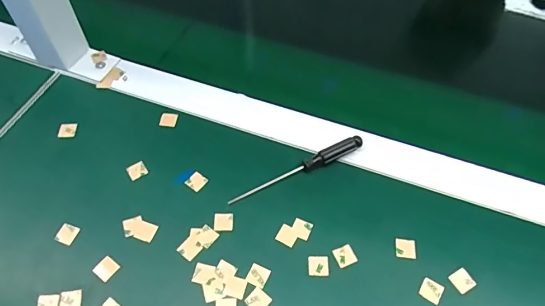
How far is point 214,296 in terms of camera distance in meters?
0.31

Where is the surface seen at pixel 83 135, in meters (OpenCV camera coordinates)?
(-0.182, -0.017, 0.397)

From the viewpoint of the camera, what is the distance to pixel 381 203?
35.2 centimetres

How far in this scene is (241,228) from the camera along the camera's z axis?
0.34m

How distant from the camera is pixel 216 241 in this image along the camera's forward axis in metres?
0.34

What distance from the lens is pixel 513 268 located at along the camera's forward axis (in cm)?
32.4

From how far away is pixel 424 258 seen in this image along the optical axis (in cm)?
32.9

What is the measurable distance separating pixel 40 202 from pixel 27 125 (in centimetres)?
9.7

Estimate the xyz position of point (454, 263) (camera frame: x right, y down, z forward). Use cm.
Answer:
(14.4, 8.8, 32.6)

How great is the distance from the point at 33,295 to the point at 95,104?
18.9cm

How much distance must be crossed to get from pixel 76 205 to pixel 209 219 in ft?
0.38

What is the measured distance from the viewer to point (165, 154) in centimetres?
38.6

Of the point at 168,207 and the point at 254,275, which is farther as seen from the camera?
the point at 168,207

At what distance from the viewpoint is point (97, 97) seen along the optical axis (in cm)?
42.0

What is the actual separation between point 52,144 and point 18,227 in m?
0.09

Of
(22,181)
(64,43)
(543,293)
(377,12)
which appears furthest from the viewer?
(377,12)

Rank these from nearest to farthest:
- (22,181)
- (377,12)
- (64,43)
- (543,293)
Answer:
(543,293) → (22,181) → (64,43) → (377,12)

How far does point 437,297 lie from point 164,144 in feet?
0.88

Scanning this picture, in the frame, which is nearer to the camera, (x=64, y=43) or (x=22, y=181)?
(x=22, y=181)

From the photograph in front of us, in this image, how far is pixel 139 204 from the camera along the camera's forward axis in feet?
1.16

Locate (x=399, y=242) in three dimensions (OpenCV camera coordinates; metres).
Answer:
(0.104, 0.073, 0.335)

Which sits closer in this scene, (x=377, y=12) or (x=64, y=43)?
(x=64, y=43)
